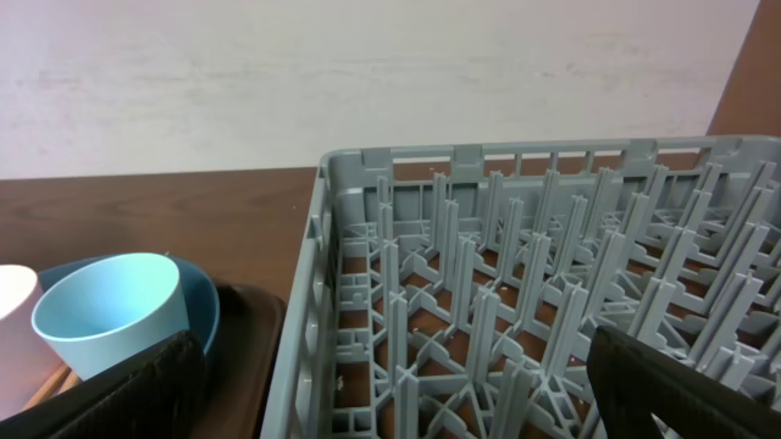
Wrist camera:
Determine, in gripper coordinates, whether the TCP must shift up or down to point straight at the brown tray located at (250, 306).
down
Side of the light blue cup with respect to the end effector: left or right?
left
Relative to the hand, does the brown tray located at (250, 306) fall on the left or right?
left
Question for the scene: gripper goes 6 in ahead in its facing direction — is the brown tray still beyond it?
yes
